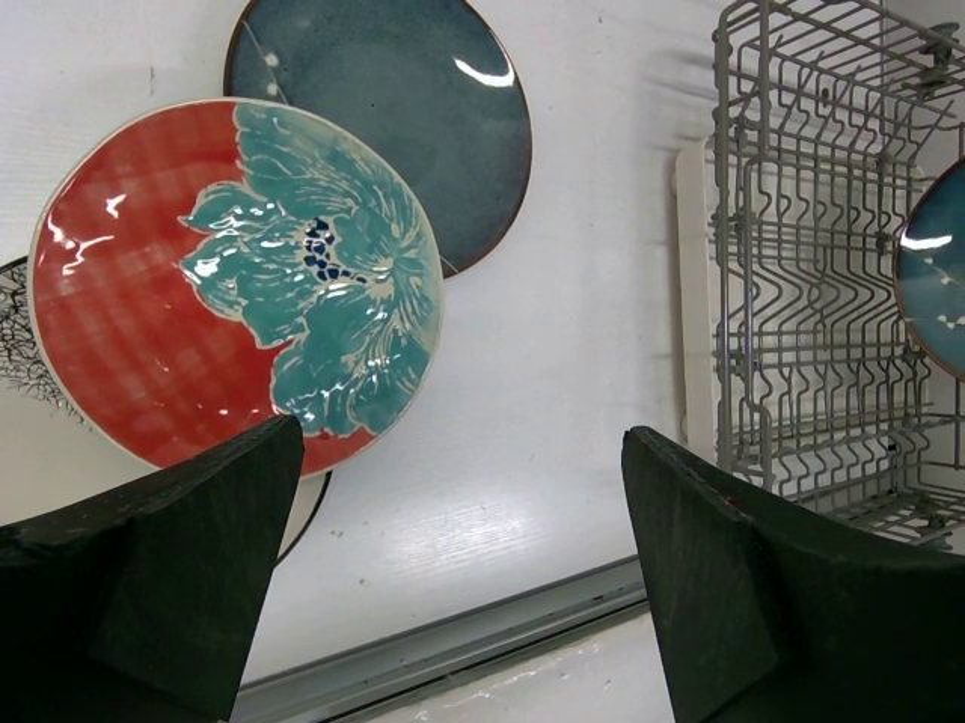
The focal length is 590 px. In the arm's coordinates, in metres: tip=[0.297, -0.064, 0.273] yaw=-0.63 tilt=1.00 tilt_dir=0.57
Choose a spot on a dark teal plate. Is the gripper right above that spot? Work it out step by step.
Dark teal plate: pixel (413, 76)
Where the gripper would land: (277, 400)
Error right in the picture ≈ 0.088 m
Error up in the picture ≈ 0.225 m
Picture right, in the arm's axes = (cos(yaw), sin(yaw)) = (cos(-0.63), sin(-0.63)) = (0.808, -0.589)
Picture up, in the arm's axes = (-sin(yaw), cos(yaw)) = (0.589, 0.808)
Move = error right × picture right + error up × picture up = 0.088 × (0.808, -0.589) + 0.225 × (0.589, 0.808) = (0.204, 0.130) m
Goal = tip + move = (0.297, -0.064) + (0.204, 0.130) = (0.501, 0.066) m
Length of the move = √(0.204² + 0.130²) = 0.242 m
Lined up (within 0.02 m)? 0.242 ≥ 0.02, so no
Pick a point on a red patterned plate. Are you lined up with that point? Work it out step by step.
Red patterned plate: pixel (235, 271)
Where the gripper would land: (277, 400)
Error right in the picture ≈ -0.026 m
Error up in the picture ≈ 0.074 m
Picture right, in the arm's axes = (cos(yaw), sin(yaw)) = (cos(-0.63), sin(-0.63)) = (0.808, -0.589)
Picture up, in the arm's axes = (-sin(yaw), cos(yaw)) = (0.589, 0.808)
Move = error right × picture right + error up × picture up = -0.026 × (0.808, -0.589) + 0.074 × (0.589, 0.808) = (0.023, 0.075) m
Goal = tip + move = (0.297, -0.064) + (0.023, 0.075) = (0.320, 0.011) m
Length of the move = √(0.023² + 0.075²) = 0.078 m
Lined up (within 0.02 m)? 0.078 ≥ 0.02, so no
